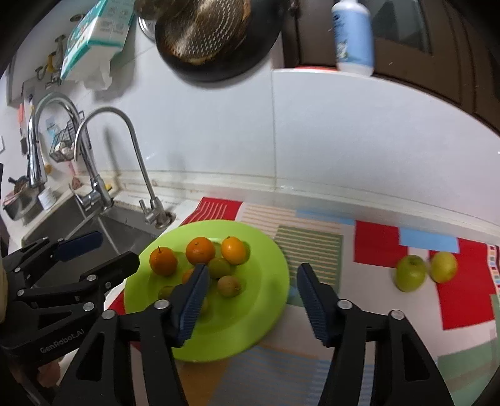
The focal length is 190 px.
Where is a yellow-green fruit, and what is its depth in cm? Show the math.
Position in the image: (228, 285)
Edge pixels: (217, 286), (241, 286)
Size in the image = 241 - 217 = 24 px
True size ≈ 2.8 cm
Depth = focal length × true size / size in the image = 190 × 2.8 / 24 = 22.2 cm
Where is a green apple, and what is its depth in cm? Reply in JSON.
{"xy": [410, 269], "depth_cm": 17.3}
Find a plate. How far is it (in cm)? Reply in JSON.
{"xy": [233, 323], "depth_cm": 18.3}
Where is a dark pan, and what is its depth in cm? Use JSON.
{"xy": [240, 55], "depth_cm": 20.1}
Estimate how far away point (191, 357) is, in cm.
14.4
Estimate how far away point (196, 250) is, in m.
0.241
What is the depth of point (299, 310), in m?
0.198
